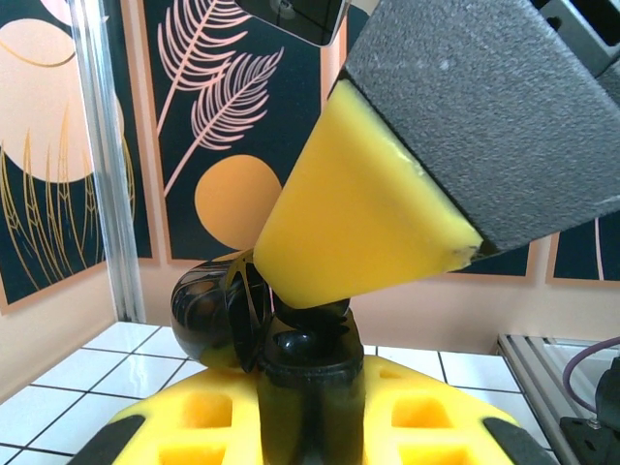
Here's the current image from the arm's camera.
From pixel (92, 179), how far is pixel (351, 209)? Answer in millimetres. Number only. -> 776
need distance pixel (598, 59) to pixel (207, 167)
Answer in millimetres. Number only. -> 690
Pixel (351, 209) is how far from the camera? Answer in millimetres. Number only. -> 61
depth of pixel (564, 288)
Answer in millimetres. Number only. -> 638
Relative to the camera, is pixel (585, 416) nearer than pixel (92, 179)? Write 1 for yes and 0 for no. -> 1
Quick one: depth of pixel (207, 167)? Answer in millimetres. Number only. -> 709
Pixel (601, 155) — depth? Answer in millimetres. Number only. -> 54
